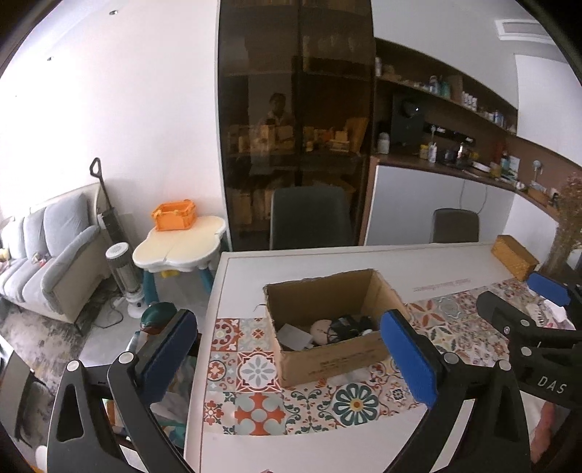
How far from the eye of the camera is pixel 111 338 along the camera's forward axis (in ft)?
3.750

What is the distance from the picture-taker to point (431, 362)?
0.067m

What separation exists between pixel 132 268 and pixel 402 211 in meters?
1.801

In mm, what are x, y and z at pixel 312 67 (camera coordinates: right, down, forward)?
(130, -977, 924)

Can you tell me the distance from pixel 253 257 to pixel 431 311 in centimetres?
59.1

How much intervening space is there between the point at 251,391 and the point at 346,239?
88.2 centimetres

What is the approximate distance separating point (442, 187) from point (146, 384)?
156.8 centimetres

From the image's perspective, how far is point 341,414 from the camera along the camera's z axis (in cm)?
32.2

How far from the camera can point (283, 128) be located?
1.122 meters

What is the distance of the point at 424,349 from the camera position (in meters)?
0.075

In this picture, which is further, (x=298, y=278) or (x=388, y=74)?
(x=388, y=74)

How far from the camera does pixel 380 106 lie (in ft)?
4.113

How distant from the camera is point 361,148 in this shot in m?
1.170

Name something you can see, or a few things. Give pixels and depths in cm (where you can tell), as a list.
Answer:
- open cardboard box [329,355]: 32.5 cm
- white table [327,262]: 72.9 cm
- woven yellow box [515,257]
- orange crate [175,217]: 138.6 cm
- white card [293,335]: 44.6 cm

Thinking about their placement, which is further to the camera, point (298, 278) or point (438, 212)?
point (438, 212)

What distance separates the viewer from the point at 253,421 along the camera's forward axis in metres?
0.313

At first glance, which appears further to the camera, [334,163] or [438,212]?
[334,163]

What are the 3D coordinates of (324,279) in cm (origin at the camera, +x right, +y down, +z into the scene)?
(7.0, 6.2, 43.2)
